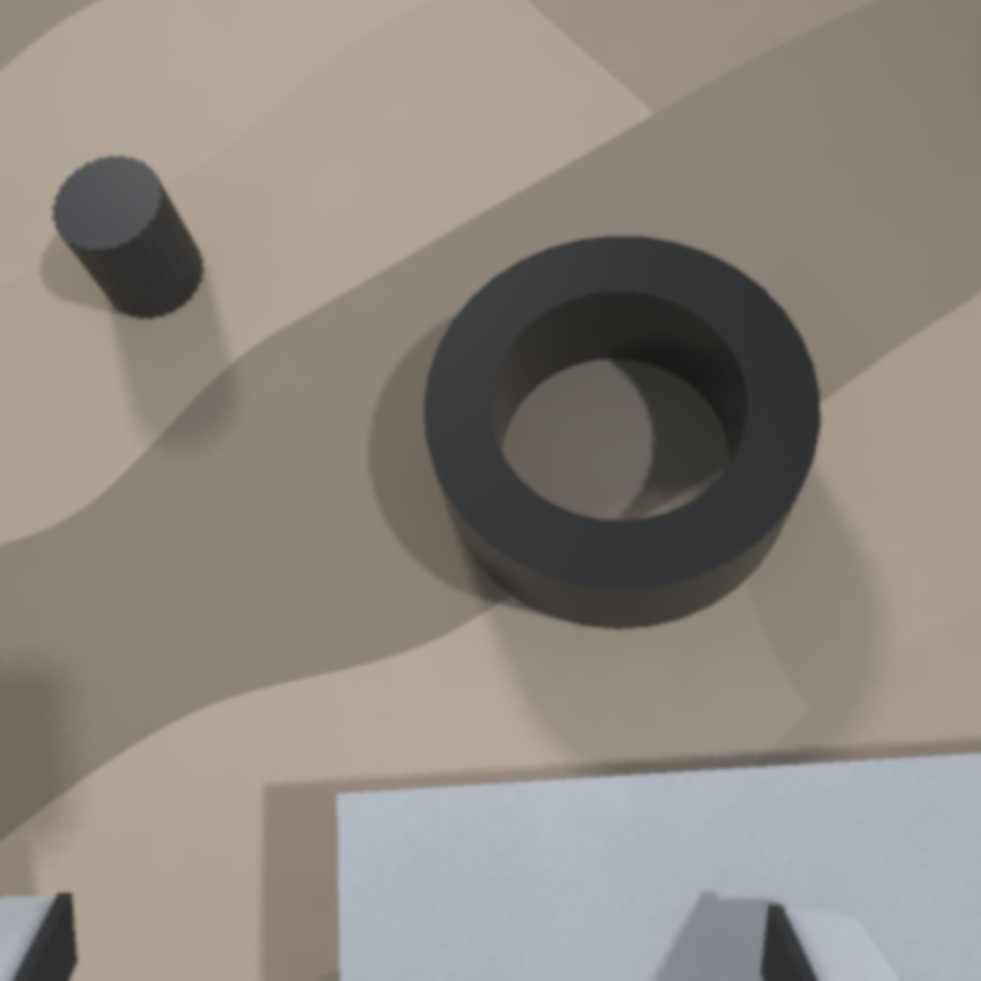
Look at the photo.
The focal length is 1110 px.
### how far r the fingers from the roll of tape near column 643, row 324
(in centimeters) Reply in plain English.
From the end effector fingertips to the roll of tape it is 8.6 centimetres.

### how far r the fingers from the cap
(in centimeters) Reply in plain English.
From the end effector fingertips to the cap it is 10.4 centimetres.

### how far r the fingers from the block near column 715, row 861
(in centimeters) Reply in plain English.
From the end effector fingertips to the block near column 715, row 861 it is 3.1 centimetres.

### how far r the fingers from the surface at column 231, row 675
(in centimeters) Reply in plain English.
From the end effector fingertips to the surface at column 231, row 675 it is 6.0 centimetres.

